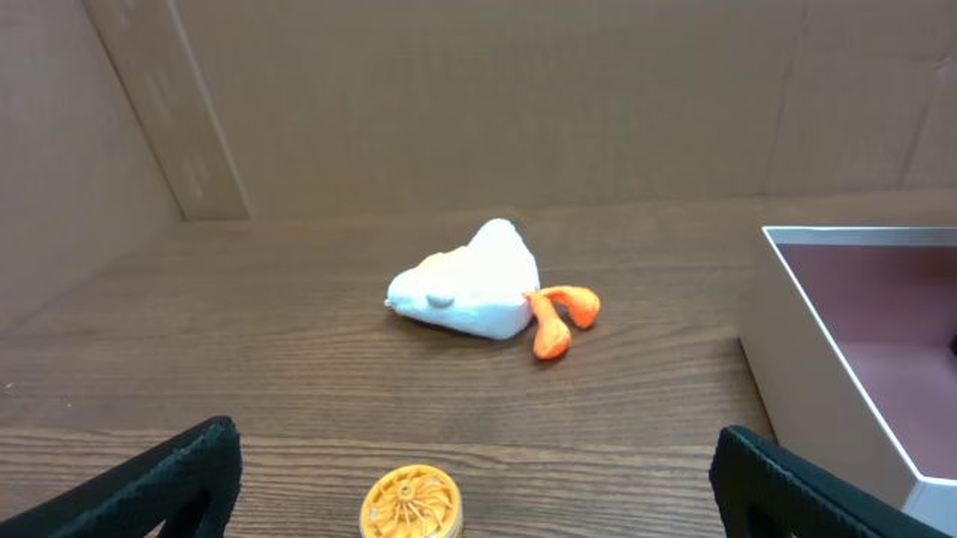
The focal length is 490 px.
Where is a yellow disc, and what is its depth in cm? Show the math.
Pixel: (413, 499)
Endpoints: (365, 501), (459, 501)
Size in the image = 459 − 365 = 94 px
Physical size ≈ 4.9 cm
Distance from the camera = focal length × physical size / size in the image = 490 × 4.9 / 94 = 25.5 cm
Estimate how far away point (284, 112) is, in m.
0.59
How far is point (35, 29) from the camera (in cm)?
50.5
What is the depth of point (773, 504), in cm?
7.7
